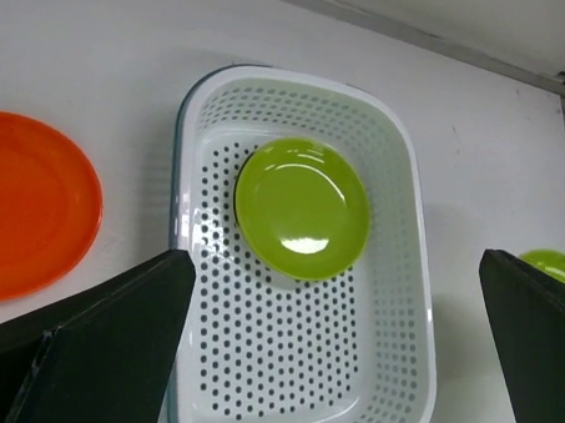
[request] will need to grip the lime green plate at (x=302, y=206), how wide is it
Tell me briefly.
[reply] 14.8 cm or so.
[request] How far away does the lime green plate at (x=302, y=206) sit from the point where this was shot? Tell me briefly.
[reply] Maybe 50.4 cm.
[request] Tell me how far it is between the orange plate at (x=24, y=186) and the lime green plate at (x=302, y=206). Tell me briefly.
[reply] About 24.3 cm, straight-line.
